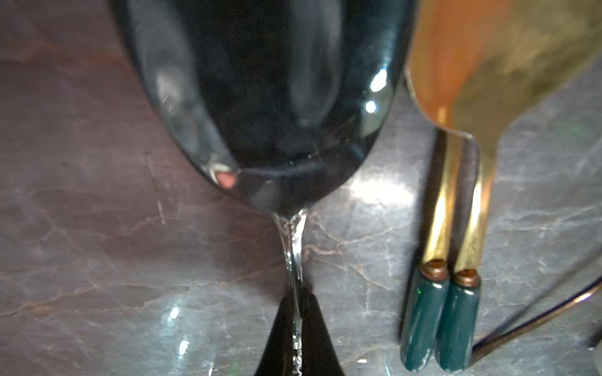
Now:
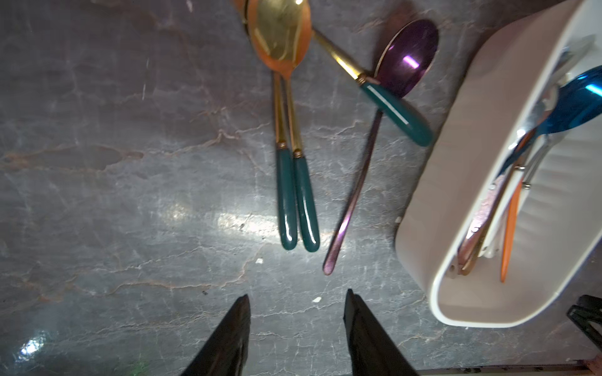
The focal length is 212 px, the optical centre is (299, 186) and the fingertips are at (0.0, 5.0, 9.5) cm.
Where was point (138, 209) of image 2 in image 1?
[200, 334]
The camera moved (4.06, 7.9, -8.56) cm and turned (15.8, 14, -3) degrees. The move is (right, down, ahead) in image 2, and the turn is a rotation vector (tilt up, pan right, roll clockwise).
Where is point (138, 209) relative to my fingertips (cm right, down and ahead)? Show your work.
Same point in image 1: (200, 334)
Lens distortion: small
Without the rotation = (200, 334) rotated by (-15.8, -14, 3) degrees = (61, 486)
Parallax in y = 486 - 209 = 277 px
Pixels from centre = 486 - 186 = 300 px
Depth = (focal length * move down - pixels from centre * move ahead) / parallax = (212 * 7.9 - 300 * (-8.56)) / 277 = (1674.8 - (-2568)) / 277 = 4242.8 / 277 = 15.3 cm
Right of the camera ≈ -11.7 cm
Down from the camera ≈ 1.5 cm
Offset = (right, down, depth) - fingertips = (-11.7, 1.5, 15.3) - (0.0, 5.0, 9.5) = (-11.7, -3.5, 5.8) cm
Between the fingers? no
